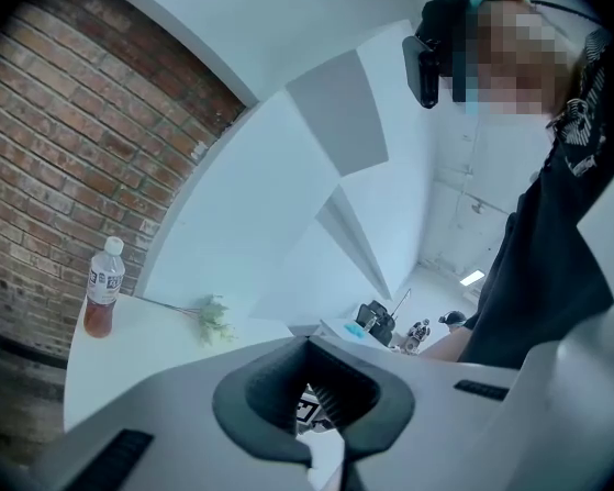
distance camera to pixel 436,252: 143 in
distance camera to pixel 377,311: 90 in
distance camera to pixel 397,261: 92 in
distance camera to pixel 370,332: 73 in
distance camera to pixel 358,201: 35 in
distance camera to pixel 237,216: 18 in
